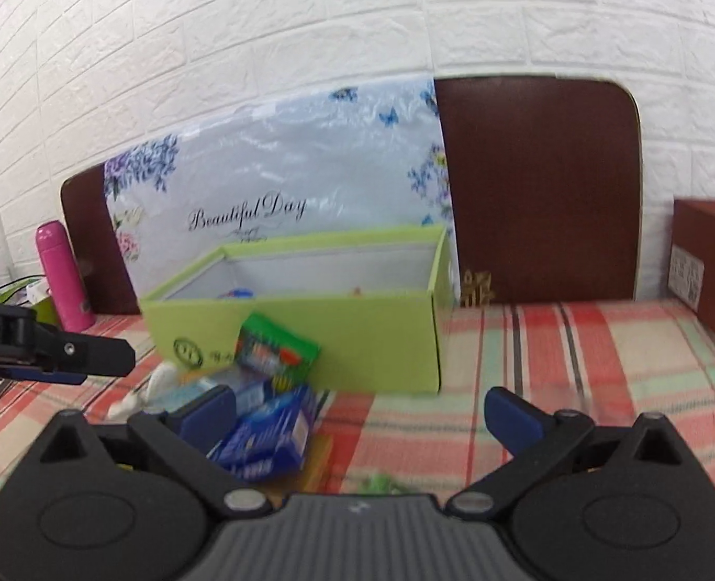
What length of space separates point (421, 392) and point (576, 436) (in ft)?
0.718

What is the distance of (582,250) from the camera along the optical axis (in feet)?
1.167

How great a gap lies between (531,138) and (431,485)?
316mm

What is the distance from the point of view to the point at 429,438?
0.249m

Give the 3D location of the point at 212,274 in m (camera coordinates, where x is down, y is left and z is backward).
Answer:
(-0.020, 0.173, -0.444)

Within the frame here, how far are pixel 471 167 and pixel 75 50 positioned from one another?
2.149 ft

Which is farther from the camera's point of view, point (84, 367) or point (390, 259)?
point (390, 259)

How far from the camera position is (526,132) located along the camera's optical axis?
1.082ft

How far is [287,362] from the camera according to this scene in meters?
0.280

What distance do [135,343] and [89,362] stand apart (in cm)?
32.3

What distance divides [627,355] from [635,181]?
18.1cm

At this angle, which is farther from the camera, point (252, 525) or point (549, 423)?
point (549, 423)

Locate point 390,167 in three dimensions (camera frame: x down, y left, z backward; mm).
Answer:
(-124, -33, -379)

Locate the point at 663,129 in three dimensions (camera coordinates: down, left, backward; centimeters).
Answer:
(-17.7, -33.1, -29.7)

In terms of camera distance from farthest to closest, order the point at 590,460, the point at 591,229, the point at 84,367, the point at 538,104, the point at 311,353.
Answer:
the point at 591,229
the point at 538,104
the point at 311,353
the point at 84,367
the point at 590,460

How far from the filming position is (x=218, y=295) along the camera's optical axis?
0.451 meters

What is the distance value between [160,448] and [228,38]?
47.4 centimetres

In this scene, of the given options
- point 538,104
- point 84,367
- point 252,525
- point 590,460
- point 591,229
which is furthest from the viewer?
point 591,229

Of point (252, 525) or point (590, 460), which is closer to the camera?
point (252, 525)

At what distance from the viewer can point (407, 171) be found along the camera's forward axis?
376 millimetres

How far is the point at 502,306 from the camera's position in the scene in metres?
0.397

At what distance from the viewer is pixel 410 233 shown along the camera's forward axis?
392 mm

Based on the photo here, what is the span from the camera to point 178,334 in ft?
1.088
